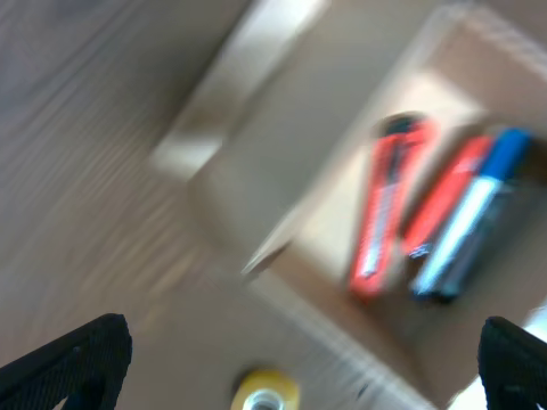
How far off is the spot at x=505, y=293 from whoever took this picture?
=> 8.6 in
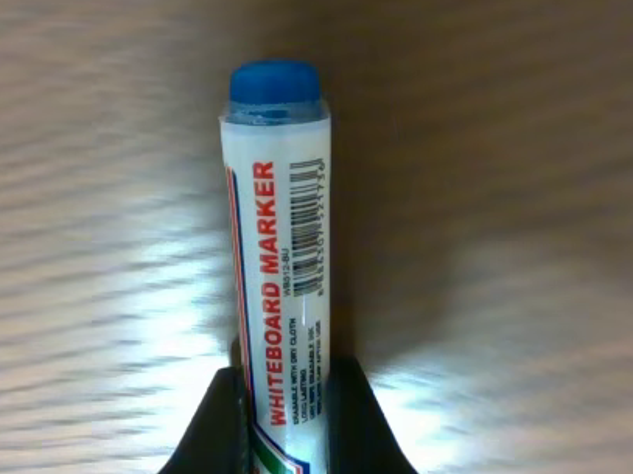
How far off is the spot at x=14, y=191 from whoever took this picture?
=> 3.6 in
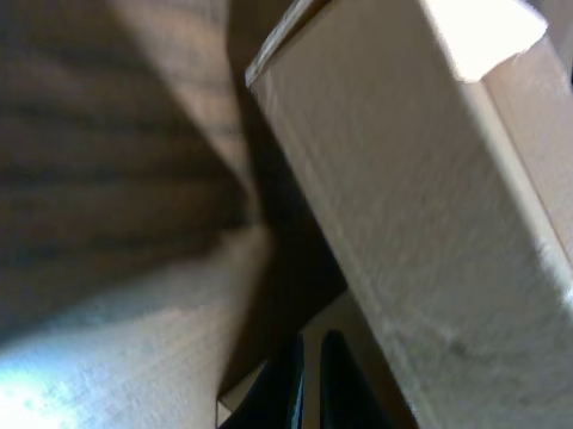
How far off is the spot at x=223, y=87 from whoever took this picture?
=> 3.5 in
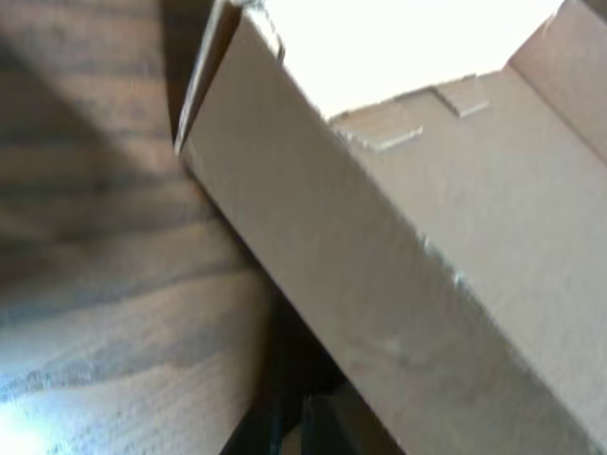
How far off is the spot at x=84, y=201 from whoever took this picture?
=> 4.1 in
